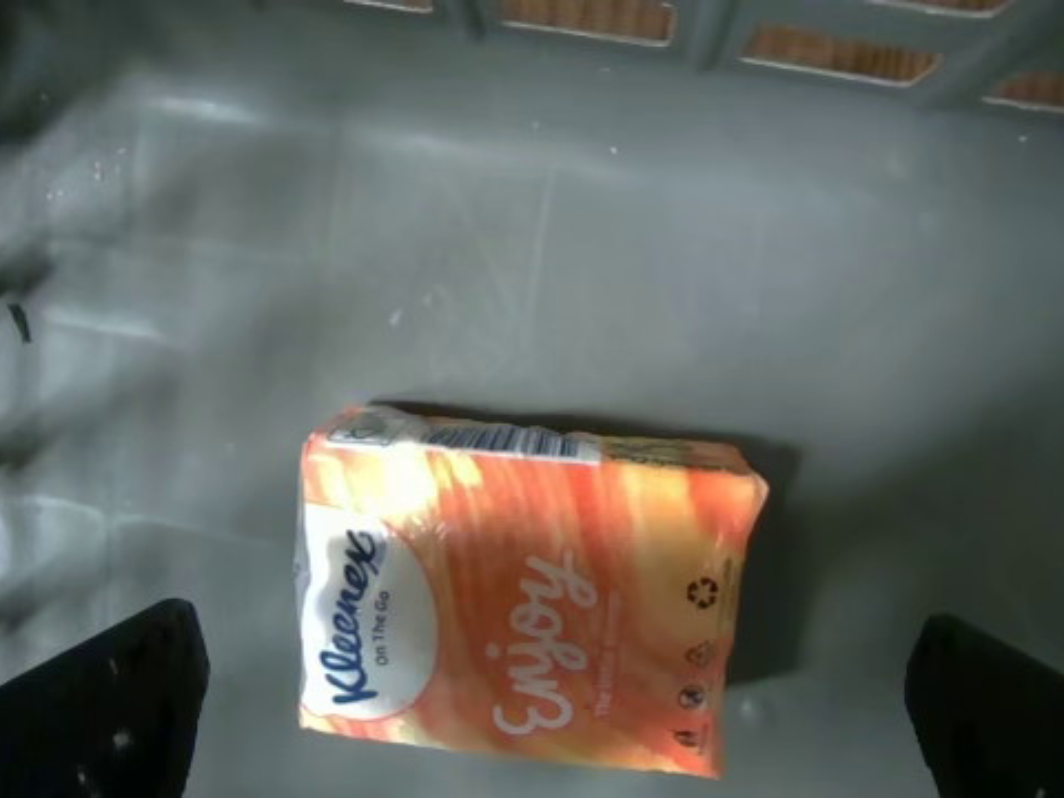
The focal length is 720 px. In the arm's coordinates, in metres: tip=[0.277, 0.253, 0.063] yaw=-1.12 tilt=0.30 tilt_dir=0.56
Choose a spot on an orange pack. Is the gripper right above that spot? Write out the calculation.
Orange pack: pixel (519, 555)
Spot straight below the gripper: (560, 605)
Gap right in the picture ~ -0.006 m
Gap up in the picture ~ 0.008 m
Picture right, in the arm's axes = (cos(yaw), sin(yaw)) = (cos(-1.12), sin(-1.12)) = (0.436, -0.900)
Picture up, in the arm's axes = (-sin(yaw), cos(yaw)) = (0.900, 0.436)
Move = gap right * picture right + gap up * picture up = -0.006 * (0.436, -0.900) + 0.008 * (0.900, 0.436) = (0.005, 0.009) m
New position = tip + move = (0.277, 0.253) + (0.005, 0.009) = (0.282, 0.262) m
Length of the move = sqrt(0.005**2 + 0.009**2) = 0.010 m
Lined up (within 0.02 m)? 0.010 < 0.02, so yes
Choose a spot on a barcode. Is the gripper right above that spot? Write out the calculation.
Barcode: pixel (499, 440)
Spot straight below the gripper: (560, 605)
Gap right in the picture ~ -0.010 m
Gap up in the picture ~ 0.024 m
Picture right, in the arm's axes = (cos(yaw), sin(yaw)) = (cos(-1.12), sin(-1.12)) = (0.436, -0.900)
Picture up, in the arm's axes = (-sin(yaw), cos(yaw)) = (0.900, 0.436)
Move = gap right * picture right + gap up * picture up = -0.010 * (0.436, -0.900) + 0.024 * (0.900, 0.436) = (0.017, 0.019) m
New position = tip + move = (0.277, 0.253) + (0.017, 0.019) = (0.294, 0.272) m
Length of the move = sqrt(0.017**2 + 0.019**2) = 0.025 m
Lined up (within 0.02 m)? 0.025 >= 0.02, so no
